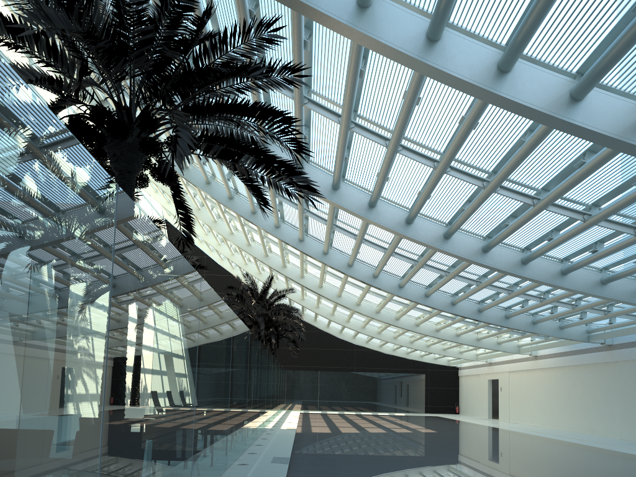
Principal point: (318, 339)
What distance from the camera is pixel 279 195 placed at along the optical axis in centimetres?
1594

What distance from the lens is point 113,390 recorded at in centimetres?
355

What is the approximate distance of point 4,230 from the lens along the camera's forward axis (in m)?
2.22

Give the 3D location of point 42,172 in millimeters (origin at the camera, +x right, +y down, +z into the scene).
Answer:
(-1283, -775, 2522)

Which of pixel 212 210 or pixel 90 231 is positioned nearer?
pixel 90 231

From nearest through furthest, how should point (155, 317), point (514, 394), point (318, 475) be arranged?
point (155, 317)
point (318, 475)
point (514, 394)

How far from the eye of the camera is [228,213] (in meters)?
22.1

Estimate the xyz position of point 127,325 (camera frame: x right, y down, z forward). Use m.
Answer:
(-1.33, -0.09, 3.78)

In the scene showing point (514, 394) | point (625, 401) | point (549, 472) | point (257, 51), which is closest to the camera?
point (257, 51)

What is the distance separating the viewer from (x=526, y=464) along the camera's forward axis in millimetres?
11063

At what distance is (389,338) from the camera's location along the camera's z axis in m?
30.8

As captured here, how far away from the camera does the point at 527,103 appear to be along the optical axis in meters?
6.63

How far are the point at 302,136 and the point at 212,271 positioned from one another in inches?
1081

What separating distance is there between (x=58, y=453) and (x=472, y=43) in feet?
21.7

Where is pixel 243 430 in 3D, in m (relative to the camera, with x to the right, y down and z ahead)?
(-1.55, 1.90, 11.33)

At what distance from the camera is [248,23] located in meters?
8.38

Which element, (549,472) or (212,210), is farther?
(212,210)

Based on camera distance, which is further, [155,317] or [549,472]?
[549,472]

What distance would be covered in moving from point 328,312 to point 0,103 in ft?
94.4

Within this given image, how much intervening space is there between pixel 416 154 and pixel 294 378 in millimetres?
26835

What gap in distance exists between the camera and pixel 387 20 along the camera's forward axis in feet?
21.9

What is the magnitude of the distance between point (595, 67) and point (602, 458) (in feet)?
31.3

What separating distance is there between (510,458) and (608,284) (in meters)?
4.71
